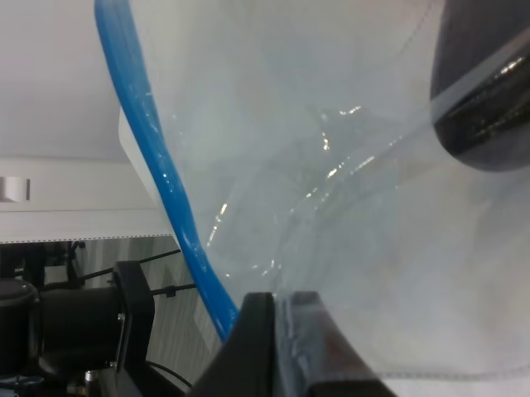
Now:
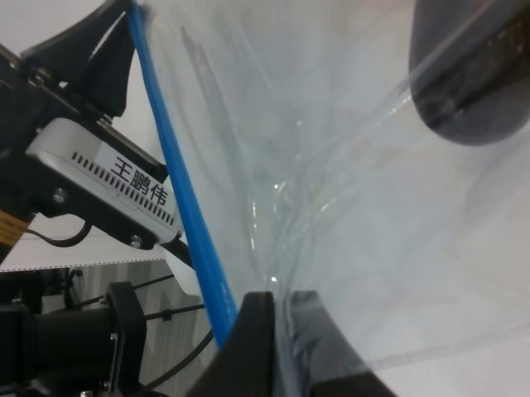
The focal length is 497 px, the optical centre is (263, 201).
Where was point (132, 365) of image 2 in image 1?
[139, 347]
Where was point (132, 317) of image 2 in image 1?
[140, 297]
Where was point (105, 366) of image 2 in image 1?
[111, 347]
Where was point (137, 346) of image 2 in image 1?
[144, 327]
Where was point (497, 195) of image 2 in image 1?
out of view
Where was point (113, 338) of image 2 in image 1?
[120, 318]
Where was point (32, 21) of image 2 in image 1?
out of view
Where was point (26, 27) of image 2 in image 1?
out of view
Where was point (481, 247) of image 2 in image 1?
out of view
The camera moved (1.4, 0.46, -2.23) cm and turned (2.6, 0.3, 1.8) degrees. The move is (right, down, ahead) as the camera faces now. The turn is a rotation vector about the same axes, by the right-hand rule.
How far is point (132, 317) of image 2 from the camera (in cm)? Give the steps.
Match in image 1: (140, 297)
Lens distortion: small
Without the rotation = (140, 297) rotated by (-2.6, -0.3, -1.8) degrees = (139, 325)
Parallax in y = 325 - 317 = 8 px, too small to triangulate
Estimated depth: about 61.1 cm
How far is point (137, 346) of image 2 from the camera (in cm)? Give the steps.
Match in image 1: (144, 327)
Lens distortion: small
Without the rotation = (144, 327) rotated by (-2.6, -0.3, -1.8) degrees = (144, 355)
Parallax in y = 355 - 346 = 9 px, too small to triangulate
Estimated depth: about 60.6 cm
